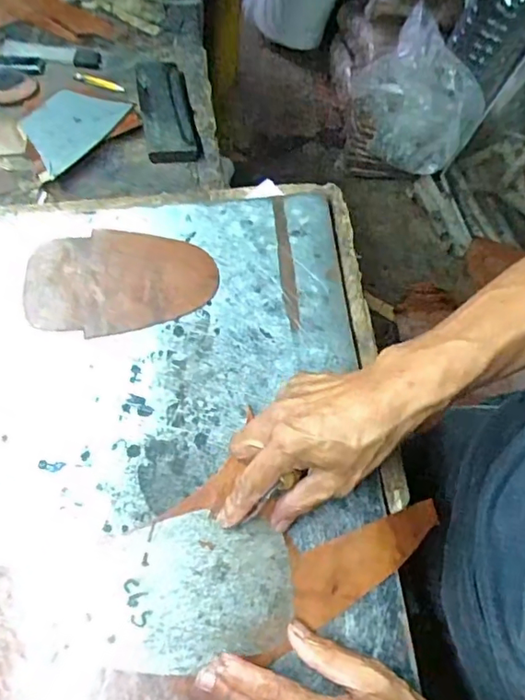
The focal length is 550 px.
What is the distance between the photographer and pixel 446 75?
59.62 inches

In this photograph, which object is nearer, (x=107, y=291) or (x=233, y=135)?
(x=107, y=291)

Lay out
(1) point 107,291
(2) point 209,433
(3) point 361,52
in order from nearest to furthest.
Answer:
(2) point 209,433
(1) point 107,291
(3) point 361,52

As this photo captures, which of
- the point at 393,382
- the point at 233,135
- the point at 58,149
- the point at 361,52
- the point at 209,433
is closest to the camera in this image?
the point at 393,382

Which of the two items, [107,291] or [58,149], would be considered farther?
[58,149]

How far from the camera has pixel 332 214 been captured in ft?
1.726

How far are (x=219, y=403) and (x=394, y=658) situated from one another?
21.7cm

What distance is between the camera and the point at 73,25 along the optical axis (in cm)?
69.5

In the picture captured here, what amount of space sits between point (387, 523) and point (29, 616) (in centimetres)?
25.4

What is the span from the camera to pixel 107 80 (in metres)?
0.627

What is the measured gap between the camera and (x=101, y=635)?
366 mm

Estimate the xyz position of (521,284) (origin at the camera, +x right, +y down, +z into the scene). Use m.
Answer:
(0.165, -0.042, 0.350)

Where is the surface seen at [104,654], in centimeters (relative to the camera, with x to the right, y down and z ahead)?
(-10.4, 20.0, 36.1)

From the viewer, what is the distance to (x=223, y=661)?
1.082 feet

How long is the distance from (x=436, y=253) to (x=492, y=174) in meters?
0.307

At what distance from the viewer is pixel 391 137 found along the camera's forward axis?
157.8cm

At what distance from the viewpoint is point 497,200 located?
64.72 inches

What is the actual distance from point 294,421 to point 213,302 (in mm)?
163

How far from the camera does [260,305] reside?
1.569 feet

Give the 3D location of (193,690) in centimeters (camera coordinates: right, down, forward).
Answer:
(-4.4, 21.9, 35.4)

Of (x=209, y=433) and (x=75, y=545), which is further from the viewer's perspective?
(x=209, y=433)

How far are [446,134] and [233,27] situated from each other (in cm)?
64.5

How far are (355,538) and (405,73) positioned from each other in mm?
1555
